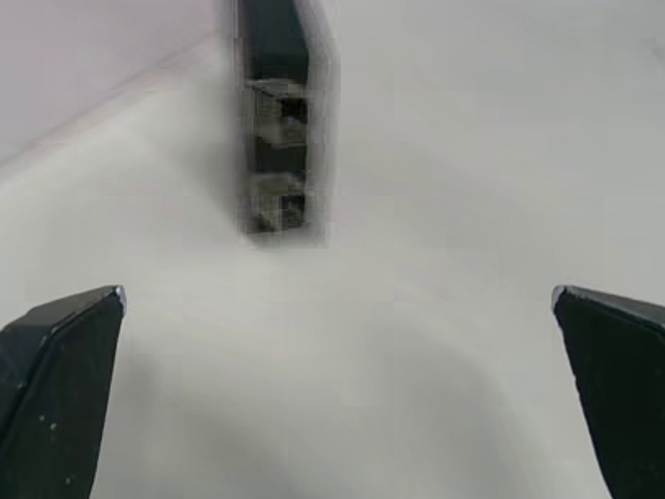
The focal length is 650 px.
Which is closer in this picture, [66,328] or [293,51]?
[66,328]

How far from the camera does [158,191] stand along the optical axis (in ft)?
0.569

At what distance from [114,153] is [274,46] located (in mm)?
73

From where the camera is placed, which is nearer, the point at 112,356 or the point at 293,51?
the point at 112,356

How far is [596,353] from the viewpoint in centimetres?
9.4

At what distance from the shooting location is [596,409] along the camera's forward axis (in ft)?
0.307

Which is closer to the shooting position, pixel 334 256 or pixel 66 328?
pixel 66 328

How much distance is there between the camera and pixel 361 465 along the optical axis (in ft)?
0.392

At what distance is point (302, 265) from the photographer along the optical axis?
0.514 feet

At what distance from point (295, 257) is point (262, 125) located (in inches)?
1.35

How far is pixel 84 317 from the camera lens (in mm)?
82

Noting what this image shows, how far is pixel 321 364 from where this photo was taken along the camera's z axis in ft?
0.442

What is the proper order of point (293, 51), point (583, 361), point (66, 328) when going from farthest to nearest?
point (293, 51), point (583, 361), point (66, 328)

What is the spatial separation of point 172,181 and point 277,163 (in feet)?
0.141

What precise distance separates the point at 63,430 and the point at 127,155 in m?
0.125

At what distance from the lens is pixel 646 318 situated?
84 millimetres

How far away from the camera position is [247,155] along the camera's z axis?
5.81 inches

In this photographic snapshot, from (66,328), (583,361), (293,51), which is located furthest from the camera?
(293,51)

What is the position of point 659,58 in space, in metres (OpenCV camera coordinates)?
(0.109, -0.064, 0.225)

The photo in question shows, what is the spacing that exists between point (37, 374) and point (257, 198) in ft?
0.295

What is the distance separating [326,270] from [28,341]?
3.57 inches

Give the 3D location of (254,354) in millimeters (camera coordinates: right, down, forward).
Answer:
(-17, 22, 137)

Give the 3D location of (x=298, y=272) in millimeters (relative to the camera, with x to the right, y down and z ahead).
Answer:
(-8, 6, 155)
